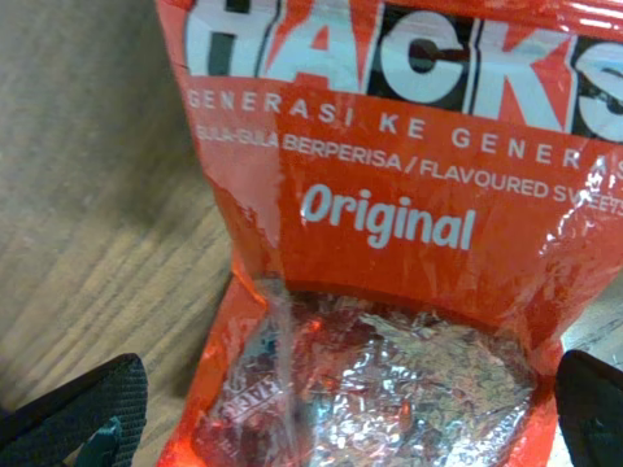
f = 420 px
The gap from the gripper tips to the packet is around 58 millimeters.
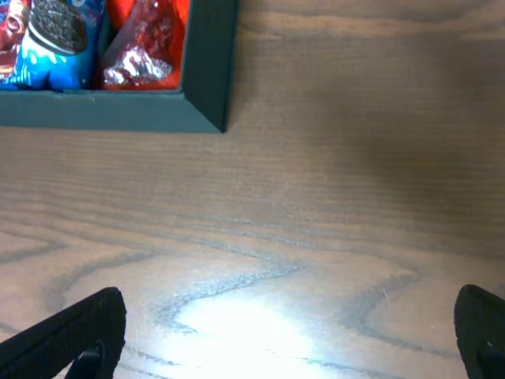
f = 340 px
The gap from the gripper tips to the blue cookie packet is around 227 millimeters.
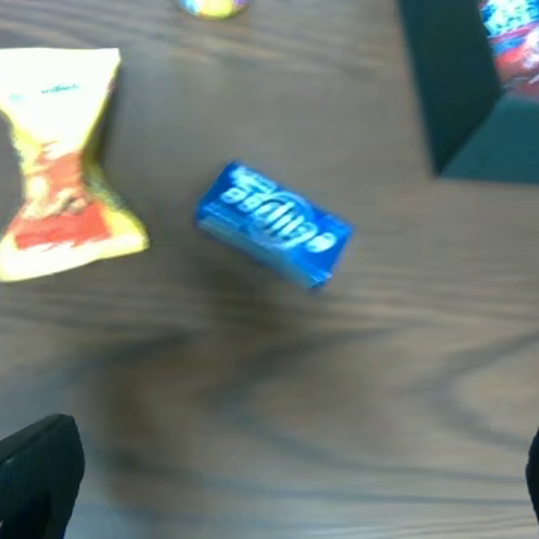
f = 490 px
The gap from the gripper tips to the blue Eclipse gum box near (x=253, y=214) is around 170 millimeters.
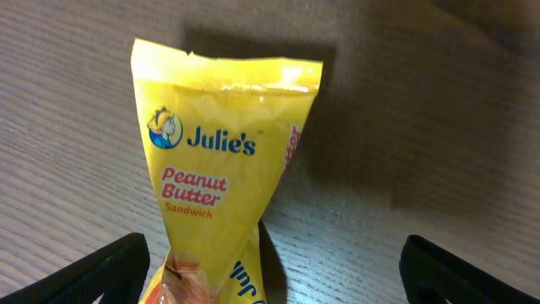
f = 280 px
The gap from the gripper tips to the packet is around 51 millimeters.
